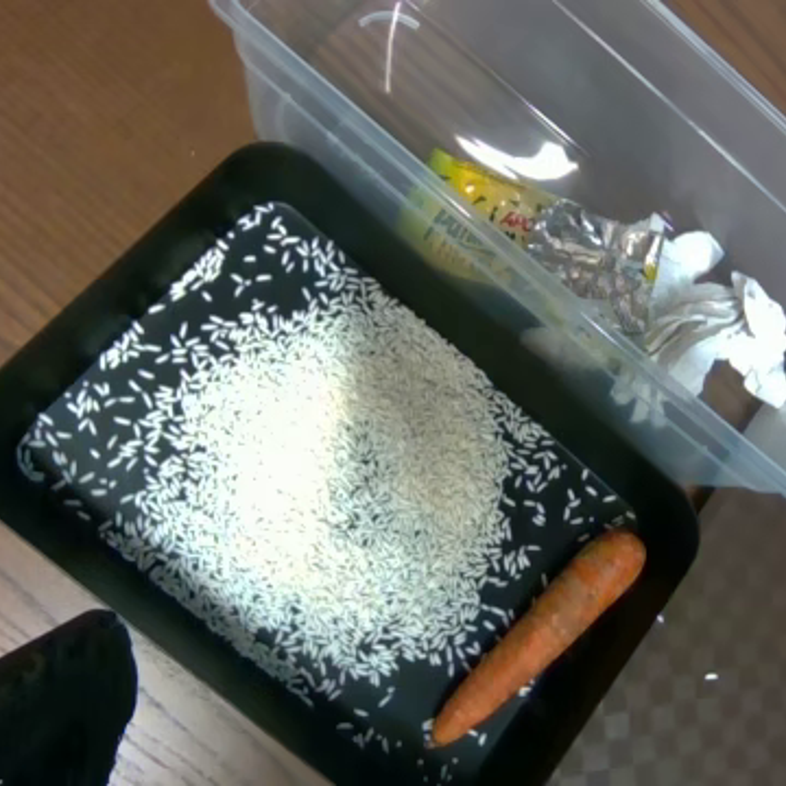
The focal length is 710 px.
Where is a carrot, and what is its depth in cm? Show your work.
Pixel: (597, 577)
Edges: (432, 742), (636, 538)
Apparent span = sqrt((636 - 432)^2 + (742 - 538)^2) = 288 px
True span: about 12.8 cm
Distance = focal length * true span / apparent span = 710 * 12.8 / 288 = 31.6 cm
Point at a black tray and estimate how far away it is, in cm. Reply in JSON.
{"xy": [267, 173], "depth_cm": 32.0}
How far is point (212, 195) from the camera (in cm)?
31.0
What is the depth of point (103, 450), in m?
0.302
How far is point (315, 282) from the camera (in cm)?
33.5
